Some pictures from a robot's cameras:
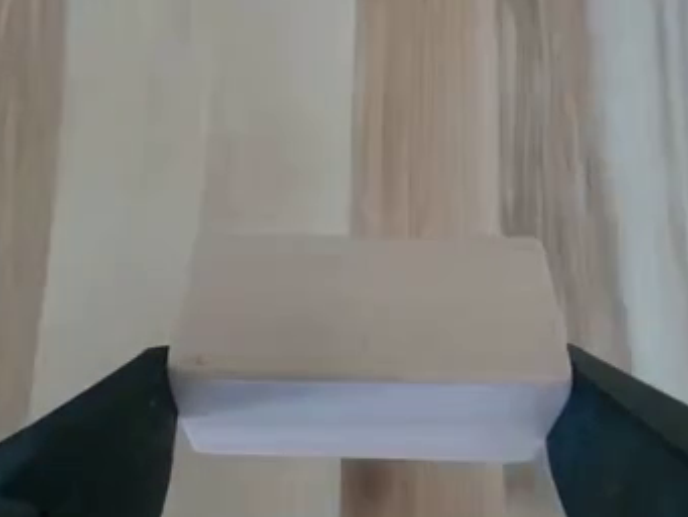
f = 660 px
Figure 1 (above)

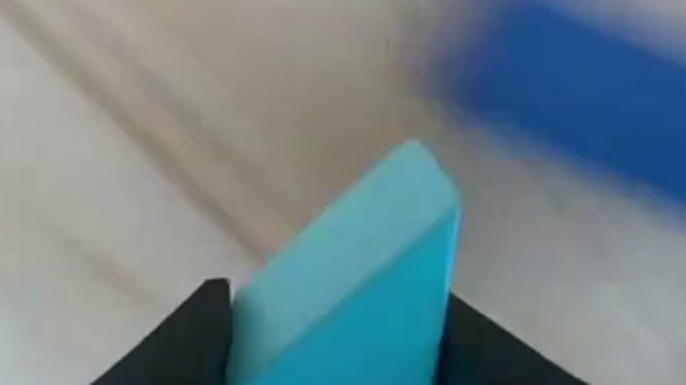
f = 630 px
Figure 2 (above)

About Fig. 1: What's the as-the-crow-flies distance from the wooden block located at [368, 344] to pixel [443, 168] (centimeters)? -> My estimate is 10 cm.
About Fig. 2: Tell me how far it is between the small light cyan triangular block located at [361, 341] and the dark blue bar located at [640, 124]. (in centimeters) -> About 8 cm.
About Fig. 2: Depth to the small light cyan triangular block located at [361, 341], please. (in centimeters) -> Depth: 8 cm.
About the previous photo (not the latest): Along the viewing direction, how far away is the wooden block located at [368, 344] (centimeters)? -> The camera is 11 cm from the wooden block located at [368, 344].
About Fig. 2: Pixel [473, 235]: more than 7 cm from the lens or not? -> yes
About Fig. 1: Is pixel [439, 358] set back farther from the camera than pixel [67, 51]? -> no
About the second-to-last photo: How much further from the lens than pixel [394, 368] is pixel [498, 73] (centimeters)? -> by 10 cm
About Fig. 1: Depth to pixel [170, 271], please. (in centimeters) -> It's about 18 cm away.
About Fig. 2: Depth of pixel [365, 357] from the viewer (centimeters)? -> Somewhere near 8 cm.
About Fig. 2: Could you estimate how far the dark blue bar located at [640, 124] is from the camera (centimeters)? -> 13 cm.
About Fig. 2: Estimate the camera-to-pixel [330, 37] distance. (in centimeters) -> I'd say 13 cm.
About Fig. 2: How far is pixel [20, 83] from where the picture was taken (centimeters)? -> Maybe 13 cm.
